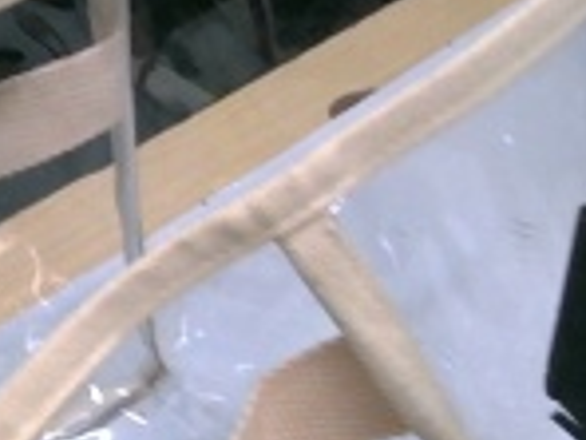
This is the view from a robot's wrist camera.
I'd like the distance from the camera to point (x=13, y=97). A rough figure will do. About 23 centimeters from the camera.
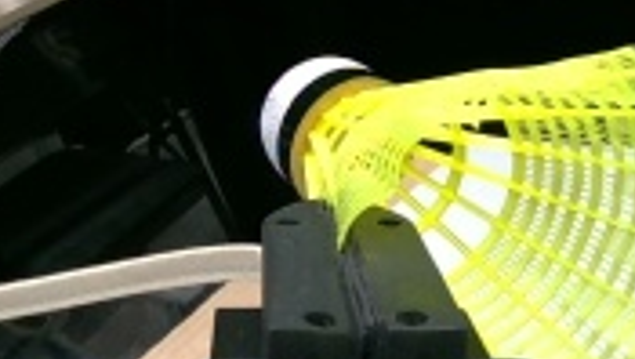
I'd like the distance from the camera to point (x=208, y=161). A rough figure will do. About 142 centimeters from the camera.
